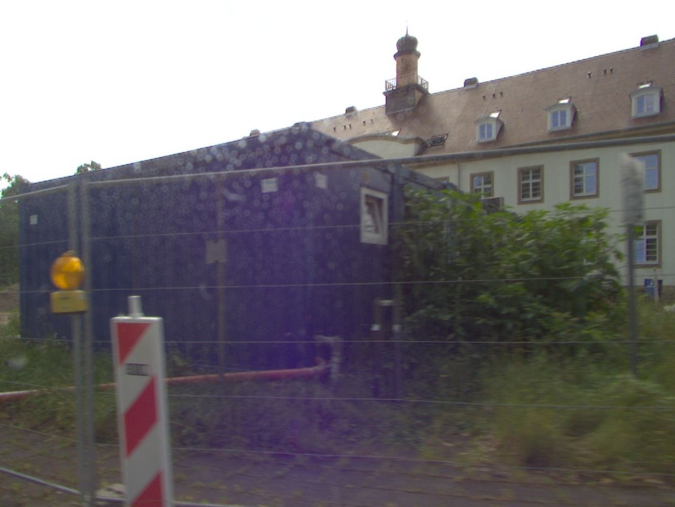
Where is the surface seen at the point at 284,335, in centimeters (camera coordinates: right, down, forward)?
(-60, 89, 594)

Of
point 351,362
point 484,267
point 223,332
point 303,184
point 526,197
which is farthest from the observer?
point 526,197

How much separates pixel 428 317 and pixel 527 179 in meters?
30.7

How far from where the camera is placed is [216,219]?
6485mm

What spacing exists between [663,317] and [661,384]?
515 cm

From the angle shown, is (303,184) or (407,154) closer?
(407,154)

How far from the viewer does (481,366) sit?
244 inches

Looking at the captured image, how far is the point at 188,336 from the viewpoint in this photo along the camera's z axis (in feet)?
21.9

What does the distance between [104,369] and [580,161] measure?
32.8 meters

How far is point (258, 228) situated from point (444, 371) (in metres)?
2.58

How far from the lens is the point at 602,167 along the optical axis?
107ft

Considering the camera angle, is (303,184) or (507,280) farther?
(507,280)

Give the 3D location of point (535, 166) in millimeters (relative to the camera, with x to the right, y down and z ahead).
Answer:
(12106, -5160, 34623)

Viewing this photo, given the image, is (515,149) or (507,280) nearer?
(515,149)

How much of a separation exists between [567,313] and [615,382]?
185 cm

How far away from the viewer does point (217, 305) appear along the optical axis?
6443mm

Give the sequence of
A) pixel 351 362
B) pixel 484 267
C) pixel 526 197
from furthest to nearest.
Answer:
pixel 526 197 → pixel 484 267 → pixel 351 362

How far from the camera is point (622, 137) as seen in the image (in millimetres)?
2620

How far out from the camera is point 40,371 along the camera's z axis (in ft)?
19.7

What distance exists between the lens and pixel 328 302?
615 cm

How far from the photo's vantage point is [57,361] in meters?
6.31

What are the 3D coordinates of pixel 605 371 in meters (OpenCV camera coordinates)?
(2.32, 0.99, 4.85)

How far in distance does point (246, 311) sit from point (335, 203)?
161 centimetres
